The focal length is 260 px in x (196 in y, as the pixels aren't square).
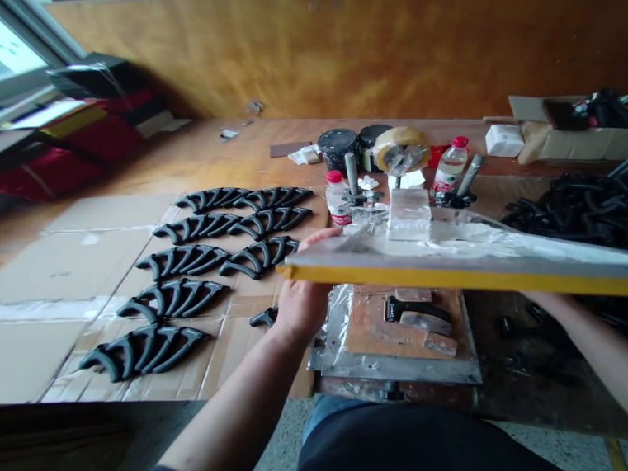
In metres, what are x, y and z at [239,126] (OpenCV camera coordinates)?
(-0.336, -0.681, 1.295)

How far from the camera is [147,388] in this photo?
1.718ft

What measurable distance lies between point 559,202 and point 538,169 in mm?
239

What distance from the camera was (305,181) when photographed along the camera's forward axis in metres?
0.897

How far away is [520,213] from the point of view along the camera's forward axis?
0.586 meters

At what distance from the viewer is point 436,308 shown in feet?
1.365

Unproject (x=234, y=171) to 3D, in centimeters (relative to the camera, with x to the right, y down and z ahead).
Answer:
(-28.9, -32.1, 103.6)

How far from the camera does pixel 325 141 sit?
764 mm

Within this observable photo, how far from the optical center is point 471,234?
13.32 inches

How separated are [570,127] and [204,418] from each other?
1.039 meters

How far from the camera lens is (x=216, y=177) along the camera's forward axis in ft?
3.349

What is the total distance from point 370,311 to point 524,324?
1.008 ft

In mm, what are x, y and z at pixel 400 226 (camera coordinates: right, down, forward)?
(117, -17, 334)

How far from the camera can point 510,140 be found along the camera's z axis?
750mm

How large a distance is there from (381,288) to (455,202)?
0.837ft

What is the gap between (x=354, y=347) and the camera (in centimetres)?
41.8

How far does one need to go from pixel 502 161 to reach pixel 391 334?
892 mm
